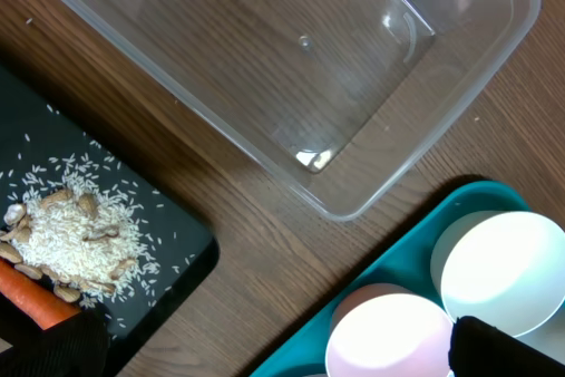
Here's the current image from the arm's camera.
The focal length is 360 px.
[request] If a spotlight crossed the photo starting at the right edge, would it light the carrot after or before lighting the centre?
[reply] after
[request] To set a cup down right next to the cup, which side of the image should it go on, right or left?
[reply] right
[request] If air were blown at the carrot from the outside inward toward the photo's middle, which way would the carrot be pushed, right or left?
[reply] right
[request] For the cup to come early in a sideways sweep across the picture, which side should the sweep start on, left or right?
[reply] right
